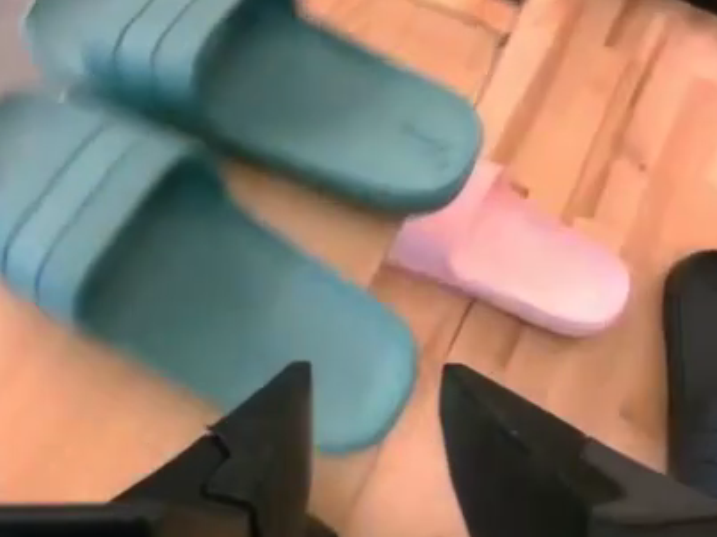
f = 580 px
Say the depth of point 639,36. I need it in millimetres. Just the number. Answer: 590
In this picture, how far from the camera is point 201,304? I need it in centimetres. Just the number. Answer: 26.9
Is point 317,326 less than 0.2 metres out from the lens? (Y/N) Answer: N
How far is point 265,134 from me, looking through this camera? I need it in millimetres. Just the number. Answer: 304
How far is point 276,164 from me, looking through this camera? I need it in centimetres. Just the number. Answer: 30.6
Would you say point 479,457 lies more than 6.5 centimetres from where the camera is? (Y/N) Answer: Y
